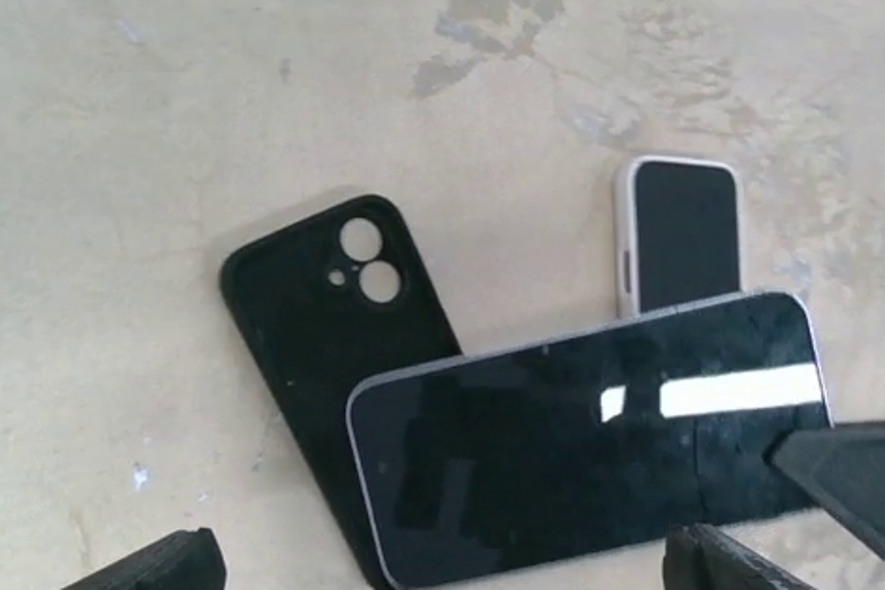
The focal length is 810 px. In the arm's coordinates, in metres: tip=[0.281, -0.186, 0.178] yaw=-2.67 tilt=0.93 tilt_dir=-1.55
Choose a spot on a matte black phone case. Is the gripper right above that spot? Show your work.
Matte black phone case: pixel (327, 337)
Where the gripper would land: (231, 463)
Gap right in the picture ≈ 0.035 m
Gap up in the picture ≈ 0.047 m
Picture right, in the arm's axes = (cos(yaw), sin(yaw)) = (cos(-2.67), sin(-2.67)) = (-0.891, -0.454)
Picture up, in the arm's axes = (-sin(yaw), cos(yaw)) = (0.454, -0.891)
Move = gap right × picture right + gap up × picture up = 0.035 × (-0.891, -0.454) + 0.047 × (0.454, -0.891) = (-0.010, -0.058) m
Target = tip + move = (0.281, -0.186) + (-0.010, -0.058) = (0.271, -0.244) m
Distance to move = √((-0.010)² + (-0.058)²) = 0.059 m
Lined up (within 0.02 m)? 0.059 ≥ 0.02, so no
